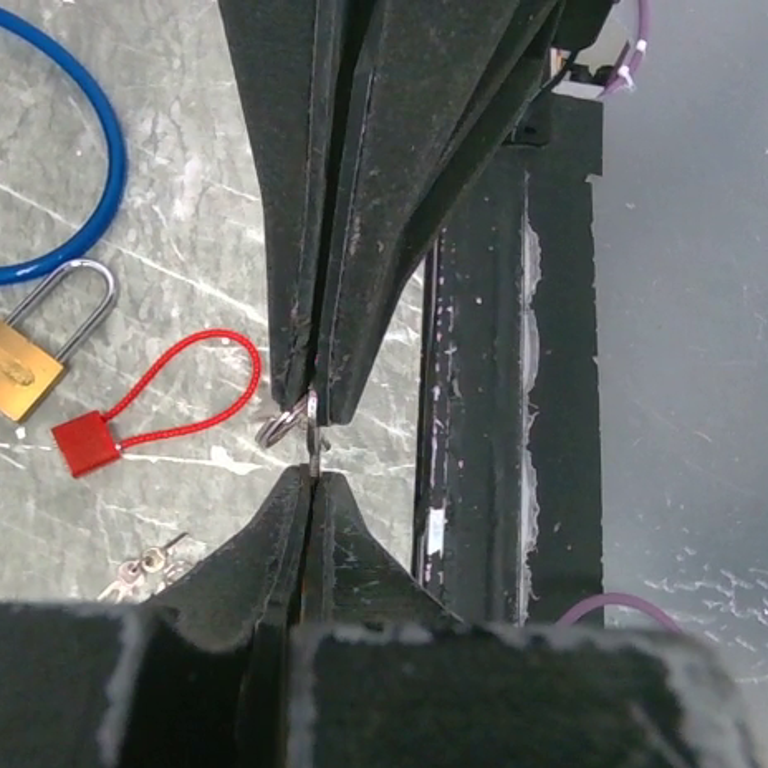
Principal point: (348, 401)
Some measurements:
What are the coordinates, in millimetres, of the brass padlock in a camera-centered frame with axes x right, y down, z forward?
(-215, -21, 447)
